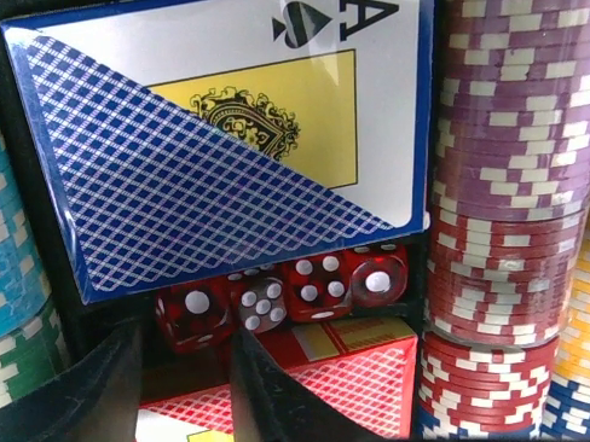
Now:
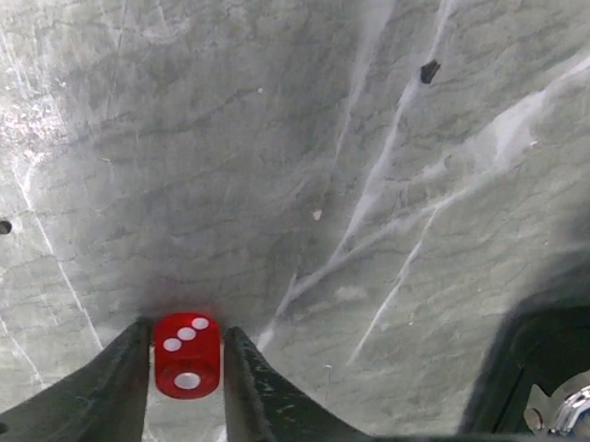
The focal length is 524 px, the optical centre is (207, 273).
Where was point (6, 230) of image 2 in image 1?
out of view
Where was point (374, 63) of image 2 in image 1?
out of view
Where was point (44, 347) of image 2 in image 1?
out of view
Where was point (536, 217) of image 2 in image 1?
out of view
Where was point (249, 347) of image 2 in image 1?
on the gripper
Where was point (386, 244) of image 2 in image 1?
out of view
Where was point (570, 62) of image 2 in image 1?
out of view
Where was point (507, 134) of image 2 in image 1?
out of view
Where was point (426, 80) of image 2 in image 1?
out of view
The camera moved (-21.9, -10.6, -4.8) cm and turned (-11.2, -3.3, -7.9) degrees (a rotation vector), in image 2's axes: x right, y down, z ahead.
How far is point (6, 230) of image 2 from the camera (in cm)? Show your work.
In image 1: out of view, so can't triangulate
Estimated depth ≈ 12.6 cm
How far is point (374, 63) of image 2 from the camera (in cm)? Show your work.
In image 1: out of view, so can't triangulate
Estimated depth ≈ 10.7 cm
